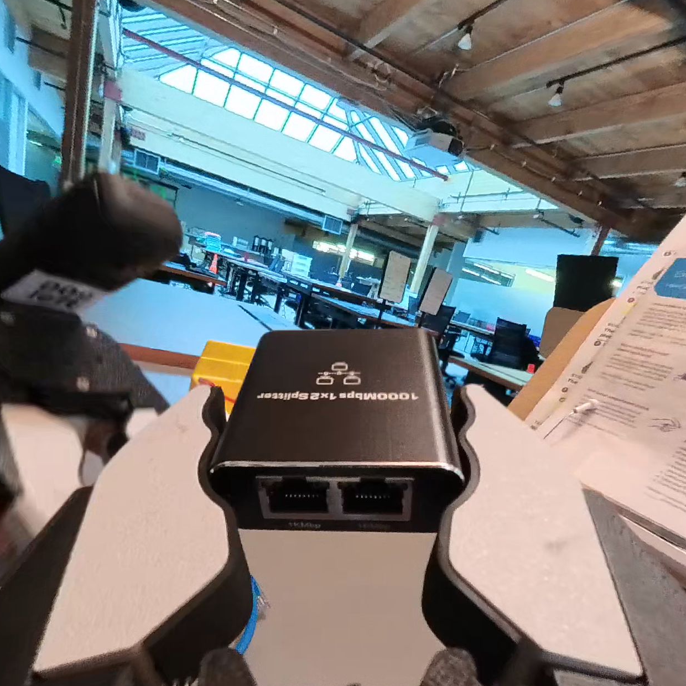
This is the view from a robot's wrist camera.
**Question:** how far between the black switch near (338, 438) and pixel (613, 50)
Answer in cm. Just the number.
**Answer:** 553

**Question:** Which is the more distant of pixel (207, 4) and the yellow bin near (221, 358)?
**Answer:** pixel (207, 4)

**Question:** Checking: how far is the black switch near (338, 438) from my camera right now? Answer in cm. Just the number.
**Answer:** 9

**Question:** Find the distance between pixel (613, 50) and the camera. Answer in cm. Just the number.
**Answer:** 445

